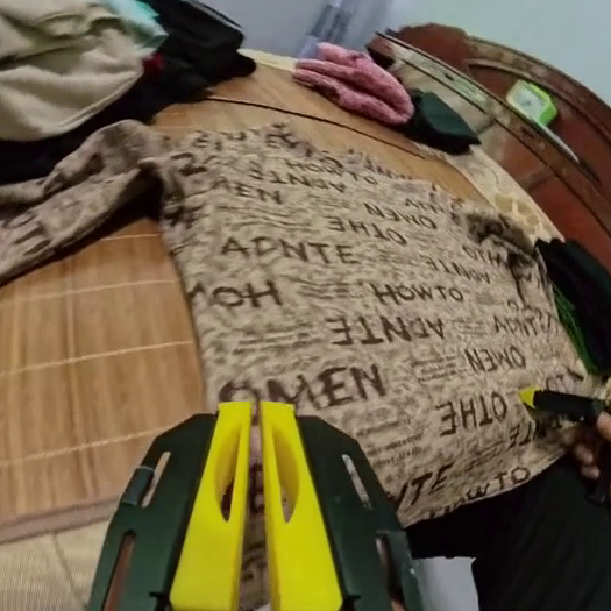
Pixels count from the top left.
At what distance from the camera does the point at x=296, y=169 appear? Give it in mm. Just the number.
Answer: 628
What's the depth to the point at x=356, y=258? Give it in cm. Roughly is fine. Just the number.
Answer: 50
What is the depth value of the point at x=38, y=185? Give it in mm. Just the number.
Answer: 356
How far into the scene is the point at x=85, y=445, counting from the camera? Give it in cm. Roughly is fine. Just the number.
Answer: 20
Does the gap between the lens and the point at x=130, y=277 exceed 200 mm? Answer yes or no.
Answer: yes
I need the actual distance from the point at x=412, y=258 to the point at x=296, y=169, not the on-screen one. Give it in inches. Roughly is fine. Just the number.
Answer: 11
